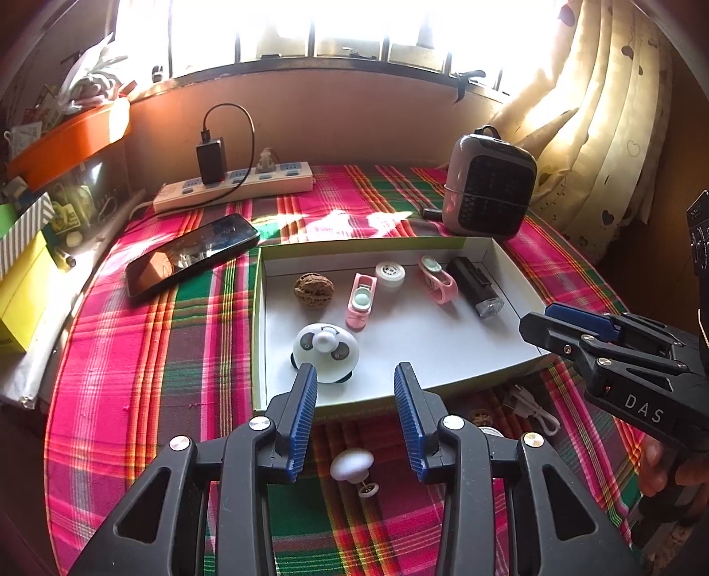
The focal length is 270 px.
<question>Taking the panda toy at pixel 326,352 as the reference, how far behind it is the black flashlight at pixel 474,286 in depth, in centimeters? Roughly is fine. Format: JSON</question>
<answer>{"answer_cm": 6}</answer>
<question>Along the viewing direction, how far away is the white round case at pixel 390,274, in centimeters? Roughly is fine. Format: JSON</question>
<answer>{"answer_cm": 23}</answer>
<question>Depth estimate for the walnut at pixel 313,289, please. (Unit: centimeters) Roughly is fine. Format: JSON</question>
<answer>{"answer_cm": 21}</answer>
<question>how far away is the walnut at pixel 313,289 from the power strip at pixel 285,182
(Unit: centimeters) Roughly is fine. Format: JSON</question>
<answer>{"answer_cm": 24}</answer>
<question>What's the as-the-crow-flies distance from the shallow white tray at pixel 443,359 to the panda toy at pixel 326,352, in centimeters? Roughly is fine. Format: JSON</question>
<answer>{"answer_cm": 9}</answer>
